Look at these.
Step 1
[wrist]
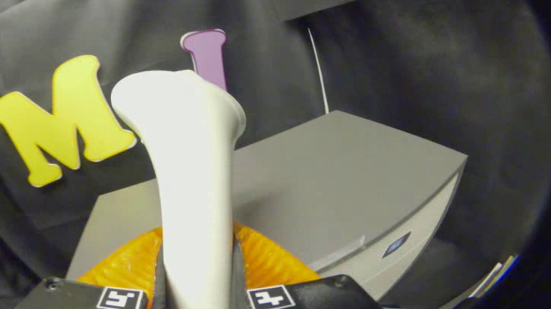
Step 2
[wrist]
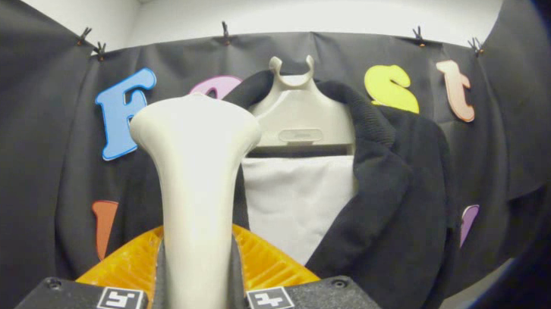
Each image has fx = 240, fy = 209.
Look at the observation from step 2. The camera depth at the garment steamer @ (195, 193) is 114 millimetres.
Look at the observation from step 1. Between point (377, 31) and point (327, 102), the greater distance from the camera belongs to point (327, 102).
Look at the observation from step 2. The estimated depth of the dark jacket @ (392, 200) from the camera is 194 millimetres.
